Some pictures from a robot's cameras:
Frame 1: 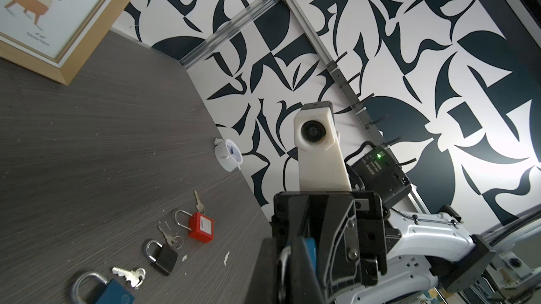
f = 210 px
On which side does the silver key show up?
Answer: left
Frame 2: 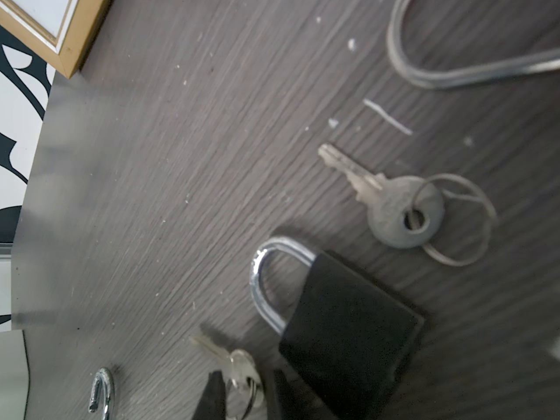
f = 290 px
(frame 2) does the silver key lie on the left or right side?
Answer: right
